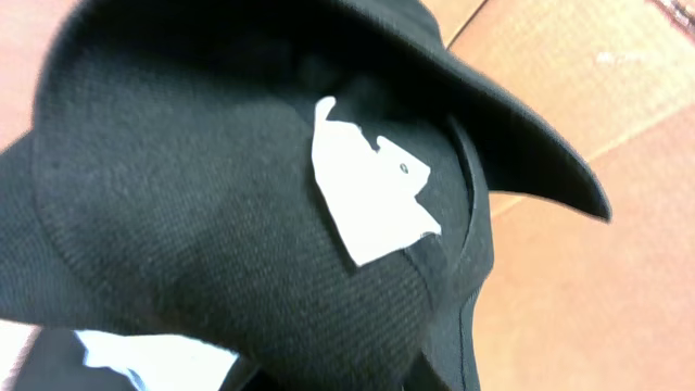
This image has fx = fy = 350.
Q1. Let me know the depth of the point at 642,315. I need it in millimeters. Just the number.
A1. 291

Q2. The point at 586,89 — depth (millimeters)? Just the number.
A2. 296

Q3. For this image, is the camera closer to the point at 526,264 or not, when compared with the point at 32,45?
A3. Nope

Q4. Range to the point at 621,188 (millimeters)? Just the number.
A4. 291

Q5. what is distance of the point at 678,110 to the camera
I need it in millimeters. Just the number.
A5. 260

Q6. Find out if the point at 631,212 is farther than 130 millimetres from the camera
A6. Yep

